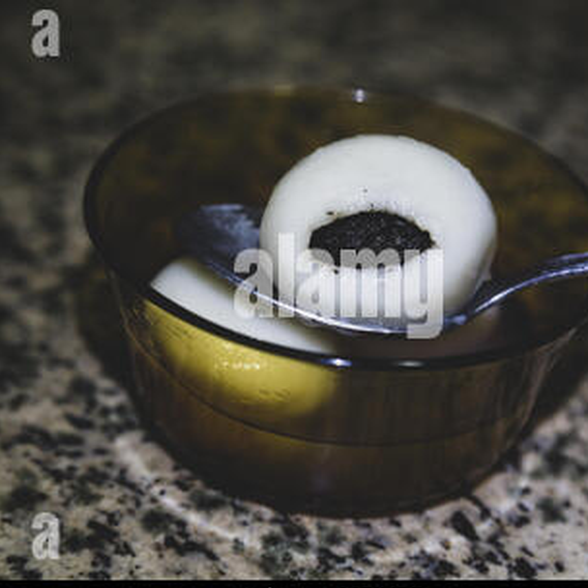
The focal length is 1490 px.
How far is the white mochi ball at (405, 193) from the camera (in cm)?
26.8
